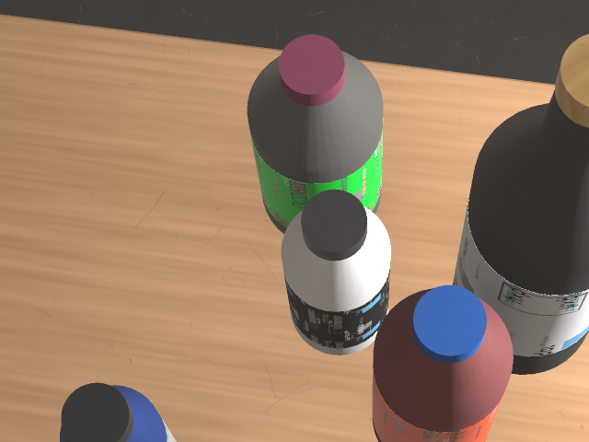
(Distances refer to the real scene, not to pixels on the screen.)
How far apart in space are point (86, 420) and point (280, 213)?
7.46 inches

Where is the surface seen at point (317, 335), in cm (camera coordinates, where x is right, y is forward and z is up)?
(1.2, 78.3, -5.9)

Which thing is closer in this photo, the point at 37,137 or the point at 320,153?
the point at 320,153

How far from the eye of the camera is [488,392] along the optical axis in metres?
0.659

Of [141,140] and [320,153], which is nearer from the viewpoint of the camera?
[320,153]

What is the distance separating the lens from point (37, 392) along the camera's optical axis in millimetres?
814

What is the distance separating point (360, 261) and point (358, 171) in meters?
0.060

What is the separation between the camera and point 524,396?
80.1cm

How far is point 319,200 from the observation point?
27.11 inches

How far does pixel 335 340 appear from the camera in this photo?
78.3 cm

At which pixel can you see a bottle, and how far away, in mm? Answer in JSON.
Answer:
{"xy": [316, 128], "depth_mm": 709}

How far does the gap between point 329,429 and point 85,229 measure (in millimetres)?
176

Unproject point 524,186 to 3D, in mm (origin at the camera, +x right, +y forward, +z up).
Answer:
(92, 608, 14)

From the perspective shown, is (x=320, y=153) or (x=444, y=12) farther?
(x=444, y=12)

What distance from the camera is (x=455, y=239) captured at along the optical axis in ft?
2.727

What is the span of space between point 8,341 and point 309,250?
0.210 m

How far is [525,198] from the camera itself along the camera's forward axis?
0.610 m

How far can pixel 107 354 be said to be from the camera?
81.9 cm
